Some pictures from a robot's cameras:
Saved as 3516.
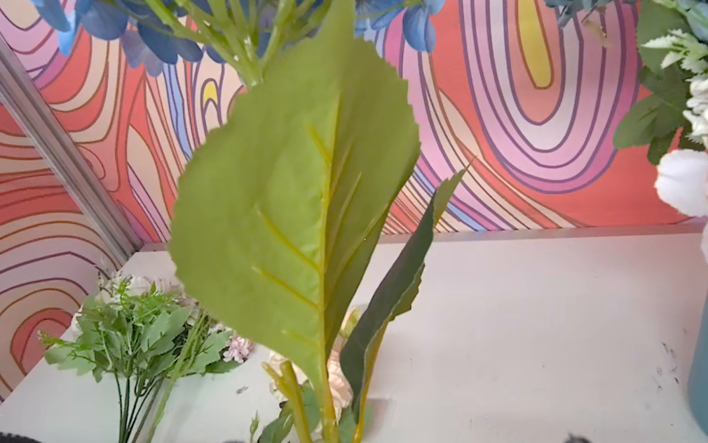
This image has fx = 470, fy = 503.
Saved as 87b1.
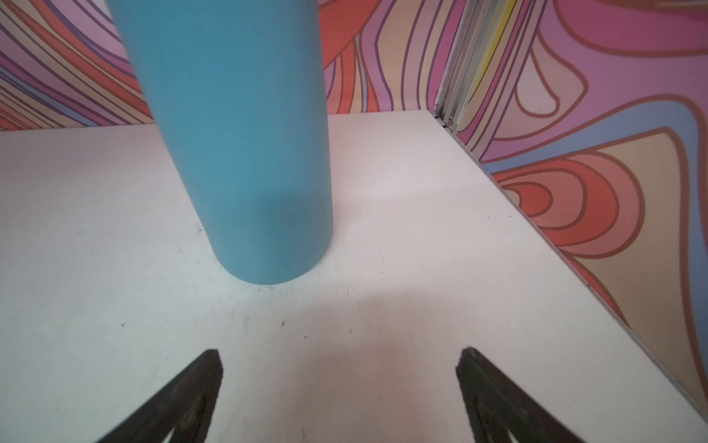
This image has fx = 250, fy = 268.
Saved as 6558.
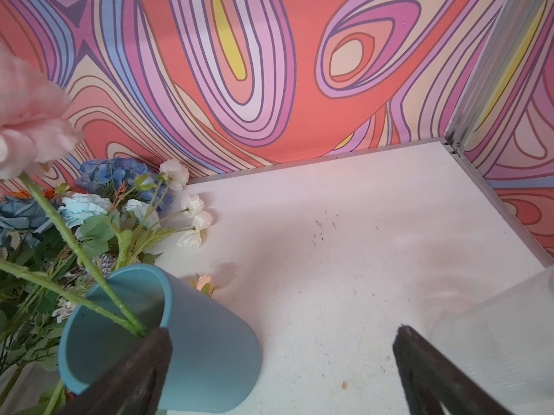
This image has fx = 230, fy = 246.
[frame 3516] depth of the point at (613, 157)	52.9cm.
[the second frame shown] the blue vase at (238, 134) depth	10.7cm.
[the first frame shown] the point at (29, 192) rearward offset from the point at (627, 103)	29.3cm.
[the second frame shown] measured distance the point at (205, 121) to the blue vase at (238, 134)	1.3cm.
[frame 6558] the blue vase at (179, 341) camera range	14.9cm.
